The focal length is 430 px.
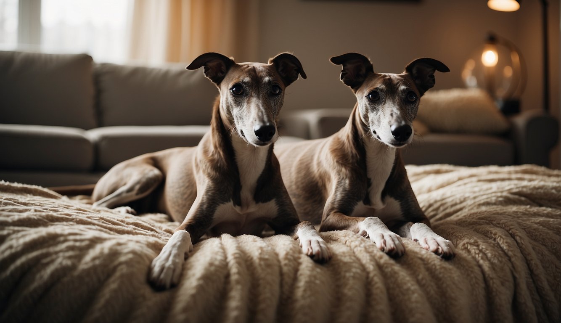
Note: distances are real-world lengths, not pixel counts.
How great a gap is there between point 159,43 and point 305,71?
1878 mm

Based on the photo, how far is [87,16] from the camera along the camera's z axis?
5082 millimetres

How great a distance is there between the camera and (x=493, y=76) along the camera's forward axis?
17.9 ft

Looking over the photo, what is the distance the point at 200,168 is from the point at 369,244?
0.81 meters

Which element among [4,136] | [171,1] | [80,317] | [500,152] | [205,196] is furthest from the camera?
[171,1]

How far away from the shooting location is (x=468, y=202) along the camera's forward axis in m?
2.01

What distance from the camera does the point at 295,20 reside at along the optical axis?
5633mm

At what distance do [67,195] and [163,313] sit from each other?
5.50ft

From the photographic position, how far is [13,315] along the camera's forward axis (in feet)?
3.34

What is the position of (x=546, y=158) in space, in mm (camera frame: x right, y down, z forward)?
(2421, -29, 3918)

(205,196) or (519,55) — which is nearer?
(205,196)

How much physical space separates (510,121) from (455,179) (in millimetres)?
2240

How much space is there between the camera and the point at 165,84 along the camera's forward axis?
4.28 meters

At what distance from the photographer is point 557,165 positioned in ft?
18.7

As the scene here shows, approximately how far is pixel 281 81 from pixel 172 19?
387 cm

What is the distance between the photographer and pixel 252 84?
168 cm

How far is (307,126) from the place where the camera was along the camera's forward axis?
3965 millimetres

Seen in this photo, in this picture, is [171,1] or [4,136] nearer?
[4,136]

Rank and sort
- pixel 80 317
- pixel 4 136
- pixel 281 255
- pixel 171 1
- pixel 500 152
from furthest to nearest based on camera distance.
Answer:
1. pixel 171 1
2. pixel 500 152
3. pixel 4 136
4. pixel 281 255
5. pixel 80 317

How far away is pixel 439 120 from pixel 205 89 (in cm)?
237

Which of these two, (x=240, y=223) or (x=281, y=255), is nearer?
(x=281, y=255)

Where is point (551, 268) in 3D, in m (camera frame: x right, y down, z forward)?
(0.91, 0.36, 1.45)

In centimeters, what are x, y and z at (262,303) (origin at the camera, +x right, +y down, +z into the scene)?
(-5, 36, 110)
